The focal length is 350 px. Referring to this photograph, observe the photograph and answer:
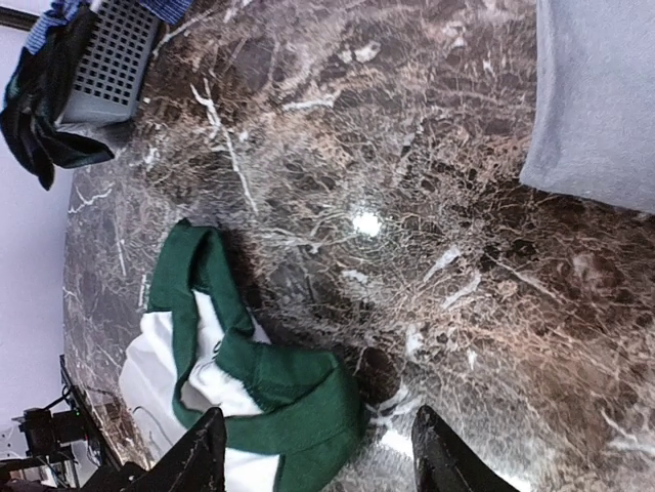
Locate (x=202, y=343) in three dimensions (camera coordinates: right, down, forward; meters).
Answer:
(-0.078, 0.065, 0.220)

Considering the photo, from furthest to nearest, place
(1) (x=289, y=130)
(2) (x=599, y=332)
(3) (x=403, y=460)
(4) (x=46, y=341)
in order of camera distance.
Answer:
(4) (x=46, y=341) > (1) (x=289, y=130) > (3) (x=403, y=460) > (2) (x=599, y=332)

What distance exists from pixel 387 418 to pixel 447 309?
69 mm

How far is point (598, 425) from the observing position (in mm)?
107

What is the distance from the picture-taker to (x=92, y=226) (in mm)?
468

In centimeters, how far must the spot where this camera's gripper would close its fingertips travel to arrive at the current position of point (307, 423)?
7.7

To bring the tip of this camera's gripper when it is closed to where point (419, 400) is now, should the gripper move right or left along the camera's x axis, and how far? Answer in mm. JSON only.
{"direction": "right", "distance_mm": 51}

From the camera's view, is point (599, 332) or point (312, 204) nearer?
point (599, 332)

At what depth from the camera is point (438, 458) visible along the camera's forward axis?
70 millimetres

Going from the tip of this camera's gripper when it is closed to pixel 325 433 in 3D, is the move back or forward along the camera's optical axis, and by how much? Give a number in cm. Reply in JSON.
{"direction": "forward", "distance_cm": 6.4}

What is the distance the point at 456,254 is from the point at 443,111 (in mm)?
71

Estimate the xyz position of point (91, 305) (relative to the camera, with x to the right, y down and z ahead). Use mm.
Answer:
(-355, 92, 465)

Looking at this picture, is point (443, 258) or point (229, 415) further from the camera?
point (229, 415)

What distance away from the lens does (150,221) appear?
1.093 ft

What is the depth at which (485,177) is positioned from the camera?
0.481ft

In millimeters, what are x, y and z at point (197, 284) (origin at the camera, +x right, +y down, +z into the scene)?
(-85, 26, 236)

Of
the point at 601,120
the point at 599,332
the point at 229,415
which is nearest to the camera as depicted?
the point at 601,120

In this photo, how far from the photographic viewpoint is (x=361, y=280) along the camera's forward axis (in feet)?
0.607

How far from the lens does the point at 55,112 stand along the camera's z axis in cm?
27.6

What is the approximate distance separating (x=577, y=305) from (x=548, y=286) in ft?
0.054

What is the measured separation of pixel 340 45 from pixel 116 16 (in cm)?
30.5

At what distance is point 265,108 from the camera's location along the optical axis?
235 mm

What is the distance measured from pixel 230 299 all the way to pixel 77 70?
0.295 meters

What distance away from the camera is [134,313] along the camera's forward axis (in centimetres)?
35.6

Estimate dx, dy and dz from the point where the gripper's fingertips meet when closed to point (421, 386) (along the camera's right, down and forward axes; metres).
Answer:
(0.051, 0.018, 0.068)

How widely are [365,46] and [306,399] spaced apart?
20.0 cm
